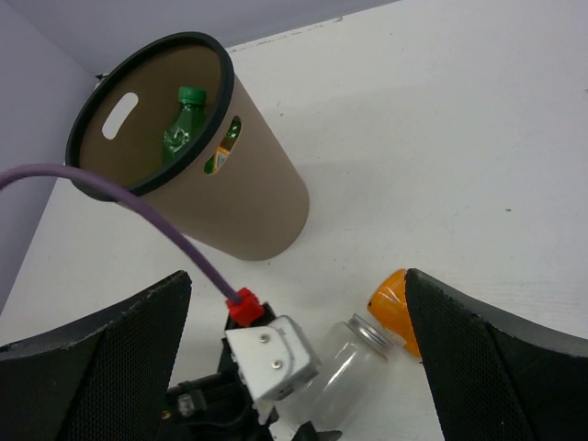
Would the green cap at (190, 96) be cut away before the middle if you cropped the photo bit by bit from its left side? Yes.
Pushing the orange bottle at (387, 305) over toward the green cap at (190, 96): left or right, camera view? Left.
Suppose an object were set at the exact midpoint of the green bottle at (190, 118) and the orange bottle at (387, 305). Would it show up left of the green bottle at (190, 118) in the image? No.
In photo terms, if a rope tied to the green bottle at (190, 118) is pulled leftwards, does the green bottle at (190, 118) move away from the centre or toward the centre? Away from the centre.
